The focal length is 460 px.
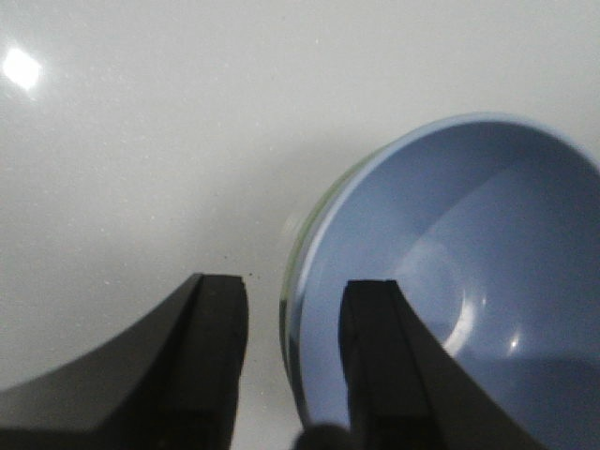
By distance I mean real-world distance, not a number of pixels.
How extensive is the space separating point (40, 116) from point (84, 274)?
72mm

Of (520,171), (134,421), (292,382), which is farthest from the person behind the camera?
(520,171)

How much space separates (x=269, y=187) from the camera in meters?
0.21

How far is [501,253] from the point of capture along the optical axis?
194mm

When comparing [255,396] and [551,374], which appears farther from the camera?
[255,396]

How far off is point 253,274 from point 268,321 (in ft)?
0.07

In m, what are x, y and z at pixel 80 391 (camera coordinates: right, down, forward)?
(-0.032, 0.027, 0.067)

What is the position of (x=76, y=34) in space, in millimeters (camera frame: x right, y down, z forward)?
(-99, -75, 205)

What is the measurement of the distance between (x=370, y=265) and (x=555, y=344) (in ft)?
0.26

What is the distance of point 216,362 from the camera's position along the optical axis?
83 mm

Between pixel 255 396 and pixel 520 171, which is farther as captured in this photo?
pixel 255 396

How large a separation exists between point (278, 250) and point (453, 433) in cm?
14.7

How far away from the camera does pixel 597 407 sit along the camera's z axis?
0.17 metres

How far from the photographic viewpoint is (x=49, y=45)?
20.4 centimetres

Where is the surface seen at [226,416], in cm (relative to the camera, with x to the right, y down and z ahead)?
(-1.3, 3.6, 7.9)

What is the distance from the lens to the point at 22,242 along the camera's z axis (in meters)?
0.20

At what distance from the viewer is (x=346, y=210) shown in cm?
17.4

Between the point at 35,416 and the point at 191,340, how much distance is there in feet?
0.10

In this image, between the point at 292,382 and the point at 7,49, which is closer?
the point at 292,382

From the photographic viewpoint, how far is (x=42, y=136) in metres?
0.20

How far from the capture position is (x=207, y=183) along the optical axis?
0.21 m

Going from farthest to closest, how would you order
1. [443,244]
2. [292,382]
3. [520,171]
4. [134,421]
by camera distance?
[443,244] > [520,171] > [292,382] > [134,421]

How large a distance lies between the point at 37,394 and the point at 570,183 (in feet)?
0.56
